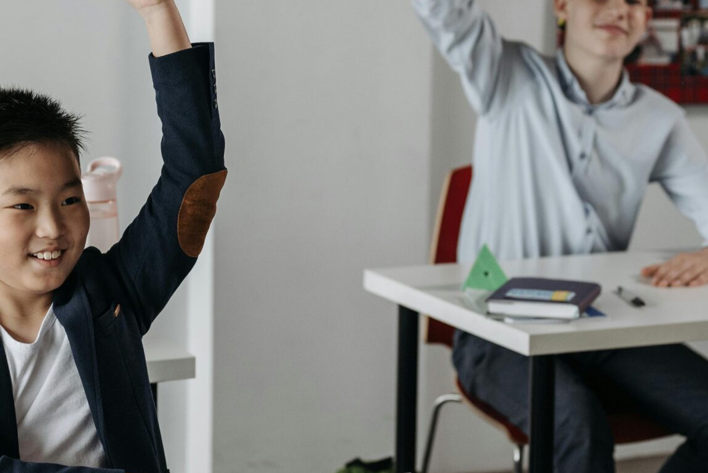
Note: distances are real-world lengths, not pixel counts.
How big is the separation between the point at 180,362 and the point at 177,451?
166cm

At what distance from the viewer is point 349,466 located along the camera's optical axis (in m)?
3.00

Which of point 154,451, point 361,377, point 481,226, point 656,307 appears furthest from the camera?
point 361,377

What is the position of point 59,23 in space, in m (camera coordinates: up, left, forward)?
(0.56, 0.77, 3.74)

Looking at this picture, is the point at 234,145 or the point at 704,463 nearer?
the point at 704,463

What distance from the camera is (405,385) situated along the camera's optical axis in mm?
3135

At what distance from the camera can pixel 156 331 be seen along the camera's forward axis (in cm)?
399

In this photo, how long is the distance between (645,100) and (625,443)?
32.1 inches

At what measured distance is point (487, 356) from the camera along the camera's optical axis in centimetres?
300

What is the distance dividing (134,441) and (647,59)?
9.20 ft

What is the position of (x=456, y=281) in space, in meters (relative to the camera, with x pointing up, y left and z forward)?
(-0.09, -0.20, 2.98)

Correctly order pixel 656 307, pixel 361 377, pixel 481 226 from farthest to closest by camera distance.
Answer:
1. pixel 361 377
2. pixel 481 226
3. pixel 656 307

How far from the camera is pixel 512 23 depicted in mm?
4090

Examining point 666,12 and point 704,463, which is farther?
point 666,12

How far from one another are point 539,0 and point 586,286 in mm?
1545

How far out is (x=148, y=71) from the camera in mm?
3765

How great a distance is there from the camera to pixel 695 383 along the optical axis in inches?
118

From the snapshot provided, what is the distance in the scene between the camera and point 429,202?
4035 millimetres

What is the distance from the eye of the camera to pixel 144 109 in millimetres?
3817

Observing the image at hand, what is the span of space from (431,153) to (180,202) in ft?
7.47

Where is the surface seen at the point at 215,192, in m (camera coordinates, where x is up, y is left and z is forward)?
(0.06, 0.18, 1.88)

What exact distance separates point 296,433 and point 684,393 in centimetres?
121

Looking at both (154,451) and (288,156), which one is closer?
(154,451)
